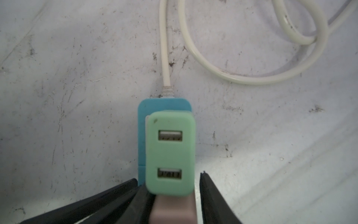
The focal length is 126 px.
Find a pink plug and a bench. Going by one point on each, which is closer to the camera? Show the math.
Pink plug: pixel (172, 211), depth ≈ 6.6 cm
Bench: pixel (77, 77), depth ≈ 15.0 cm
Depths: 6.6 < 15.0
Answer: pink plug
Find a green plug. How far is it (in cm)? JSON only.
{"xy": [170, 153], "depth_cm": 6.4}
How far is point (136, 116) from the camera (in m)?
0.144
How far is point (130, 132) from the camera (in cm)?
14.4
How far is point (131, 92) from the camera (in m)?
0.144
